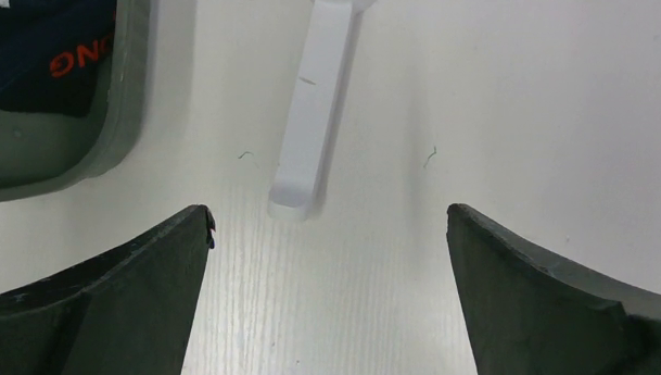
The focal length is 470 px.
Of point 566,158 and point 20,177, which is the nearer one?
point 566,158

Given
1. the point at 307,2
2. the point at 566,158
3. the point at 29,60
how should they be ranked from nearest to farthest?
the point at 29,60, the point at 566,158, the point at 307,2

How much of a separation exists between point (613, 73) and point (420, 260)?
0.186 meters

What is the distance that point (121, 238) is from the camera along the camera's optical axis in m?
0.357

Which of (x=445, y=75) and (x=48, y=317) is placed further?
(x=445, y=75)

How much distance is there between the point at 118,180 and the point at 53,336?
31.8cm

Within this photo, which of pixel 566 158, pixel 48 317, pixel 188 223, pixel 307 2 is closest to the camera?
pixel 48 317

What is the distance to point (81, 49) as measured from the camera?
1.037 ft

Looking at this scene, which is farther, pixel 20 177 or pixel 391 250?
pixel 20 177

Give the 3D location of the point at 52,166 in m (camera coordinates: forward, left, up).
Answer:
(0.366, 0.219, 0.016)

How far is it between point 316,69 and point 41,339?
0.282 m

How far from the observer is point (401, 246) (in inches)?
12.94

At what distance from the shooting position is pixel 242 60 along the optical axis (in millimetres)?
354

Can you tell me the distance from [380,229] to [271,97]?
4.97 inches

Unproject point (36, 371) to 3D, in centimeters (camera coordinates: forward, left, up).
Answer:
(6.5, 4.0, -2.5)

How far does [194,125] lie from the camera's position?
0.355 m

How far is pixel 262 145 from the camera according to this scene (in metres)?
0.347

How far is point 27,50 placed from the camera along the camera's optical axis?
0.935 ft

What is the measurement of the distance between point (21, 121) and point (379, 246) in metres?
0.302

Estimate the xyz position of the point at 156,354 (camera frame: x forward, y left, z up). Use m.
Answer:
(0.108, 0.039, -0.038)

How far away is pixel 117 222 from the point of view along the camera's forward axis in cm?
35.8

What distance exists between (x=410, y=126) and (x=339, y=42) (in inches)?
3.07

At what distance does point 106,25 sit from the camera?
0.327 metres
